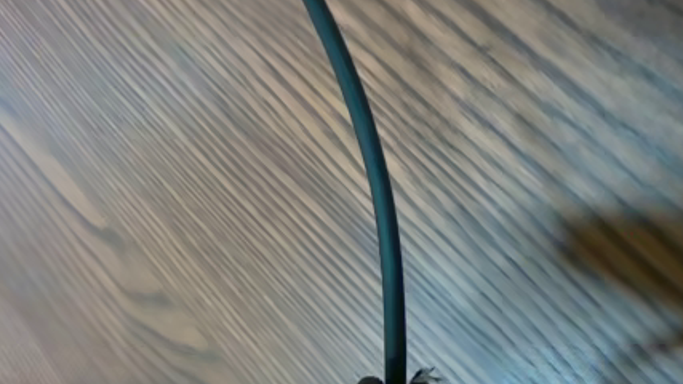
(1) which is nearer, point (111, 34) or point (559, 277)
Solution: point (559, 277)
(2) which is nearer, point (511, 82) or point (304, 296)
Solution: point (511, 82)
(3) Any idea how far point (655, 120) is from point (304, 296) (inches)?
Solution: roughly 4.2 in
(4) What depth would a depth sensor at the camera report for point (645, 274) (inches)?
Solution: roughly 3.8 in
(5) Depth of point (659, 258) from the viewer (inches)?
Solution: roughly 3.7 in
(6) distance from point (511, 82) to point (659, 258) (inches)?
Solution: roughly 1.8 in
(7) From where this photo was taken, how far away is point (655, 120) (inches)?
Solution: roughly 3.6 in
(8) Straight-line distance, point (559, 277) to point (645, 274) (inches)?
Solution: roughly 0.7 in
